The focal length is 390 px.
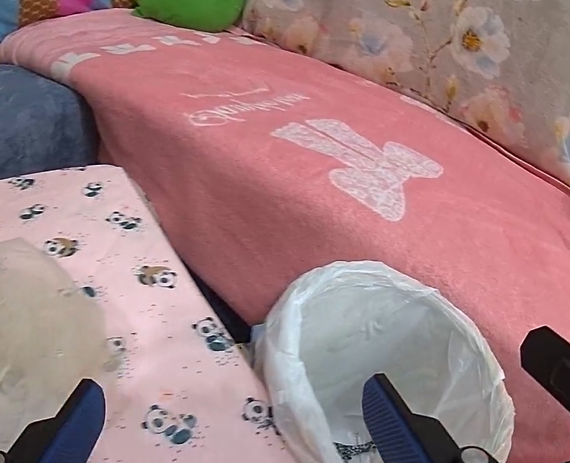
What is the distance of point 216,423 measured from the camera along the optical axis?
24.6cm

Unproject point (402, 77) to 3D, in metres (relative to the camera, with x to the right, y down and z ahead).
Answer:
(0.330, -0.421, 0.979)

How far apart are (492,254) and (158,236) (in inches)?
16.74

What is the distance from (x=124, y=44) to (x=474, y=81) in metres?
0.844

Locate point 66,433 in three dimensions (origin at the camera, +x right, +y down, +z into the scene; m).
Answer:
(-0.053, 0.049, 0.076)

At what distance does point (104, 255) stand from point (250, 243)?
219 mm

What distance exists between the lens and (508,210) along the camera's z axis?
1.980ft

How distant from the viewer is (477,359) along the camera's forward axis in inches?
14.49

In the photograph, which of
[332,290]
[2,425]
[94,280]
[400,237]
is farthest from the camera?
[400,237]

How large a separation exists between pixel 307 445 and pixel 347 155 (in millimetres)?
415

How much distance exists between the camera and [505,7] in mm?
713

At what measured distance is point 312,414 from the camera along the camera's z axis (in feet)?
0.827

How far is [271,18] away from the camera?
1.087m

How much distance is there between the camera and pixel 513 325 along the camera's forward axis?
37.9cm

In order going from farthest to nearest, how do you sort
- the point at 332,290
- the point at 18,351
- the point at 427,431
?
the point at 332,290 > the point at 18,351 > the point at 427,431

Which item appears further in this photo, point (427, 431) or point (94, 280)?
point (94, 280)

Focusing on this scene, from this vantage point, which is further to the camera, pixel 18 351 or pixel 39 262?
pixel 39 262

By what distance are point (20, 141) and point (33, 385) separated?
0.593 metres

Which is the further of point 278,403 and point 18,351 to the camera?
point 278,403

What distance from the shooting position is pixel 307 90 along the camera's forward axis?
2.531 ft

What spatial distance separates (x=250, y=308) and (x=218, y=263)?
8.1 cm

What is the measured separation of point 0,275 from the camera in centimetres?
18.2

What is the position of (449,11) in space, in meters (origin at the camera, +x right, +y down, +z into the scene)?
(0.424, -0.549, 0.799)
